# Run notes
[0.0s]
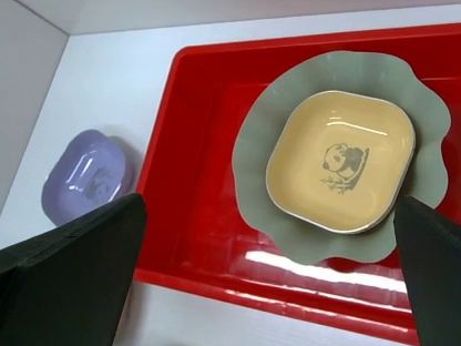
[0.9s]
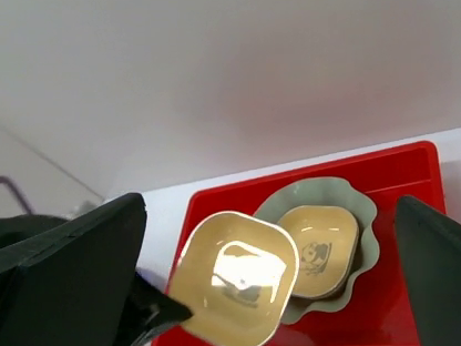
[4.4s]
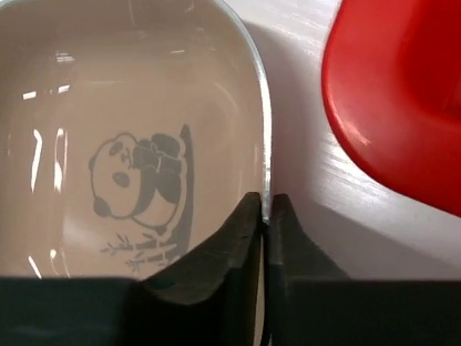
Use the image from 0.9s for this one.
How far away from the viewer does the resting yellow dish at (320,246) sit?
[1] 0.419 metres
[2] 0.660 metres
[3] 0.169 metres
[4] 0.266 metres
2
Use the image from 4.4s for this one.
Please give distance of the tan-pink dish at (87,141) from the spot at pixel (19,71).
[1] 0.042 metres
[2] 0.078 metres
1
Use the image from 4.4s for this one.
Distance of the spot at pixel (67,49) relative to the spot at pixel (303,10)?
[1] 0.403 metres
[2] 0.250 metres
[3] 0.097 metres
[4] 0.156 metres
3
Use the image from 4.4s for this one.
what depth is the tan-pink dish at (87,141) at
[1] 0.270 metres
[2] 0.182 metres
2
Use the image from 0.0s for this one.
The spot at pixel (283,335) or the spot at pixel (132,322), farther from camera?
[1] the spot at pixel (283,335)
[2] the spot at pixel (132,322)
2
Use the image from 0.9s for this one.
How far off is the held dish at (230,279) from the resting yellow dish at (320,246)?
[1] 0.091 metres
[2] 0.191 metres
2
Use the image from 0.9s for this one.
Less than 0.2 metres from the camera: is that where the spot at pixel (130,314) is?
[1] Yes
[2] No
2
